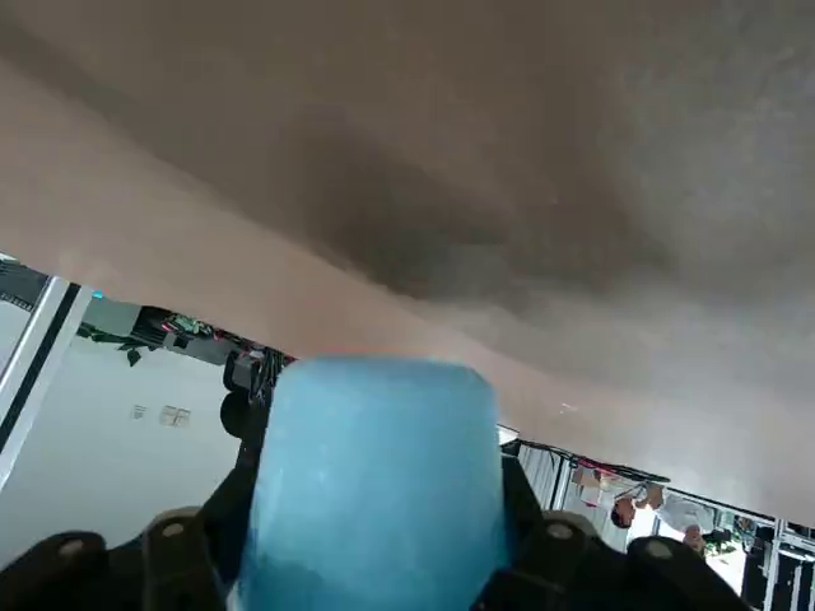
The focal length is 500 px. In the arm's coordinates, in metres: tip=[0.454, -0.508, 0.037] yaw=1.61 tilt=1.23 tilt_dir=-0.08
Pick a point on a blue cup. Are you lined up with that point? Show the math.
Blue cup: at (376, 484)
Going straight down, the gripper lands at: (435, 308)
Gap right in the picture ~ 0.002 m
Gap up in the picture ~ 0.061 m, after correcting for the viewing angle (in raw pixels, the point is below the landing spot)
Picture right, in the arm's axes = (cos(yaw), sin(yaw)) = (cos(1.61), sin(1.61)) = (-0.039, 0.999)
Picture up, in the arm's axes = (-sin(yaw), cos(yaw)) = (-0.999, -0.039)
Move = gap right * picture right + gap up * picture up = 0.002 * (-0.039, 0.999) + 0.061 * (-0.999, -0.039) = (-0.061, 0.000) m
Goal = tip + move = (0.454, -0.508) + (-0.061, 0.000) = (0.393, -0.508) m
Distance to move = sqrt((-0.061)**2 + 0.000**2) = 0.061 m
Lined up (within 0.02 m)? 0.061 >= 0.02, so no
